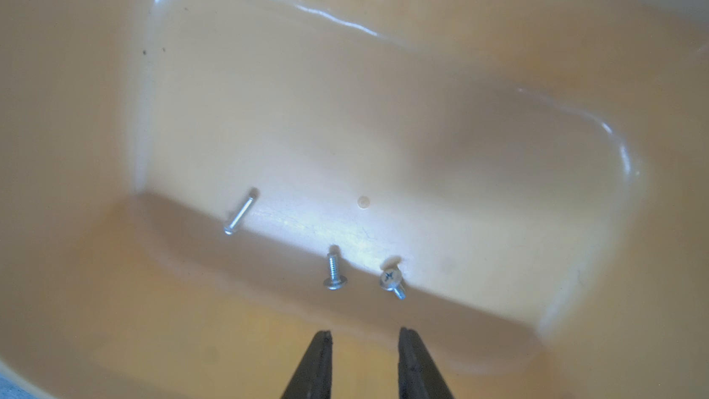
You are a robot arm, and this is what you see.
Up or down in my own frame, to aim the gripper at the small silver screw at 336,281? It's down in the gripper's frame.
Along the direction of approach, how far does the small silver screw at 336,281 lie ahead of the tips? Close to 50 millimetres.
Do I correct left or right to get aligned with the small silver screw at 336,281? Left!
